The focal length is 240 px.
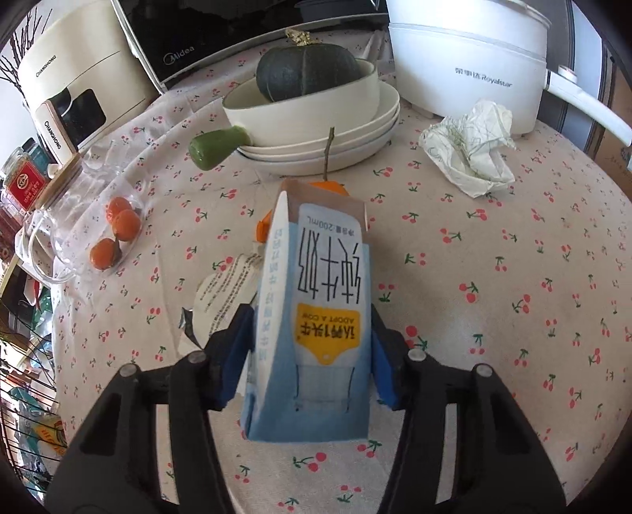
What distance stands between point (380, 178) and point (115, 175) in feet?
1.13

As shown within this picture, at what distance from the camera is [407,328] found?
122 millimetres

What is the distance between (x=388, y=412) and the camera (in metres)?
0.10

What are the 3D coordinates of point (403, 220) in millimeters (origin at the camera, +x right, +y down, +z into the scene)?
(68, -20, 160)

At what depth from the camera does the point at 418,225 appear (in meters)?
0.15

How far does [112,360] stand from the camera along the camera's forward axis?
5.85 inches

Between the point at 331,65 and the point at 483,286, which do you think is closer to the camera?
the point at 483,286

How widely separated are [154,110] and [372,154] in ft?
0.97

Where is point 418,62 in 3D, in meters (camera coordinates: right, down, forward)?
(0.125, -0.206, 0.188)

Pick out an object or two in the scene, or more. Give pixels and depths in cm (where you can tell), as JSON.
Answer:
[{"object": "milk carton", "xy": [320, 316], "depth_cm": 9.4}, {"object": "desk", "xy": [493, 297], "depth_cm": 11.1}, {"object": "crumpled paper", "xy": [469, 154], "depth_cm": 13.6}, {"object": "glass jar", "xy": [79, 221]}, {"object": "white pot", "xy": [466, 67]}, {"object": "orange fruit", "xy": [327, 185]}]

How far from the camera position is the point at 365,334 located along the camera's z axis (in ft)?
0.32

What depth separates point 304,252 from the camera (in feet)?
0.34

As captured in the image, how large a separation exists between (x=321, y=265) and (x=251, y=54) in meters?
0.33

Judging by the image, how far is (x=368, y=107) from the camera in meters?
0.16

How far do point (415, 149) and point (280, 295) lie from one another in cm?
19.6

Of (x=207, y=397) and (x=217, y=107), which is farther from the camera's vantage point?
(x=217, y=107)

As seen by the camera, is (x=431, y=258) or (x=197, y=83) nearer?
(x=431, y=258)

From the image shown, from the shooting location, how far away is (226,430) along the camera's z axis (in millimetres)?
108
